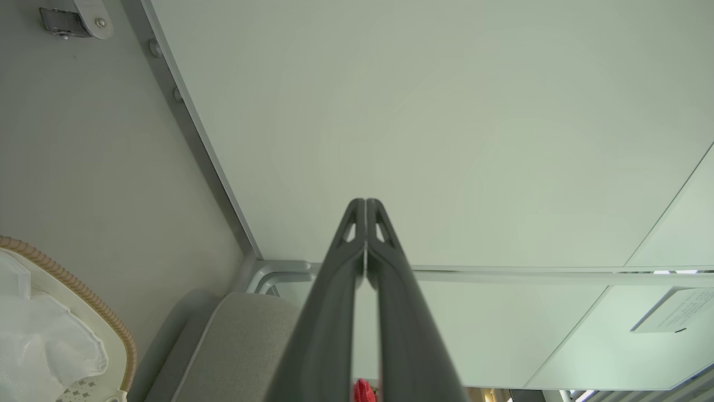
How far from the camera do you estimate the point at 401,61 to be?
50.3 centimetres

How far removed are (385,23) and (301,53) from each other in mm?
164

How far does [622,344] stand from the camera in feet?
3.311

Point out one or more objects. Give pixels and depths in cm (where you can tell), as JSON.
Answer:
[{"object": "clothing", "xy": [364, 391]}, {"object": "basket", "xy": [83, 290], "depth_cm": 30.5}, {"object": "seat", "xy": [240, 347], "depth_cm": 55.9}]

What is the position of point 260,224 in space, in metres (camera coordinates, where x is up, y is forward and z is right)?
(-0.098, 0.804, -0.290)

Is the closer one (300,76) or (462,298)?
(300,76)

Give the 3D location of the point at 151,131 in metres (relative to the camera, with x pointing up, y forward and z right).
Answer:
(0.130, 0.573, -0.448)

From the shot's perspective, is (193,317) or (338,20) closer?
(338,20)

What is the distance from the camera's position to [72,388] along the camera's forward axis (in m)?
0.333

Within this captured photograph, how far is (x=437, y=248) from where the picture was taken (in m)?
0.800

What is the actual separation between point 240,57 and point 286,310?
22.44 inches

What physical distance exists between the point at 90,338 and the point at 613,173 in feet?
3.285

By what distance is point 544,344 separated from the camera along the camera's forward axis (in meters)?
1.061

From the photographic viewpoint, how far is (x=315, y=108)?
0.576 metres

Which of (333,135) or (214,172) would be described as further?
(214,172)

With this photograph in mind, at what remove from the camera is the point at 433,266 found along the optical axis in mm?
853

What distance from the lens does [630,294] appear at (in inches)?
32.90

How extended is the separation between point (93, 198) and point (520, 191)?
0.878m
